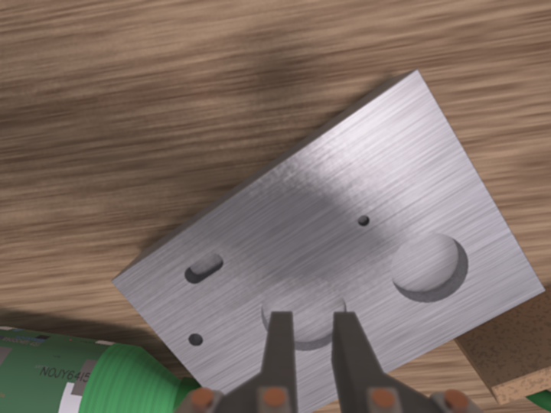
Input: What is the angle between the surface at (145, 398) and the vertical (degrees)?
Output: 39 degrees
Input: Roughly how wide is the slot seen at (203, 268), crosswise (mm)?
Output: 10 millimetres
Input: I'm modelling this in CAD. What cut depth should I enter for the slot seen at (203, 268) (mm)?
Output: 11 millimetres
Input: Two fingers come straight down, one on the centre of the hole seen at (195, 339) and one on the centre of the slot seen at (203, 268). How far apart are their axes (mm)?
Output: 44 millimetres
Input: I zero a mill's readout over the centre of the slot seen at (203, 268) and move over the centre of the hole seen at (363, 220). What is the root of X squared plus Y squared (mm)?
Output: 86 millimetres
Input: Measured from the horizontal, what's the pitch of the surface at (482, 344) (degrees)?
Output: 90 degrees
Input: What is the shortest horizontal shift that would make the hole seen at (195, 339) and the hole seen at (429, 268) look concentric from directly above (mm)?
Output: 131 millimetres
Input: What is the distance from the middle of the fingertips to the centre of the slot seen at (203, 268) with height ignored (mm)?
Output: 54 millimetres
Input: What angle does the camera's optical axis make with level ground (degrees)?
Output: 75 degrees
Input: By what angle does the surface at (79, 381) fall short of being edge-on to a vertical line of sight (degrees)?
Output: 37 degrees
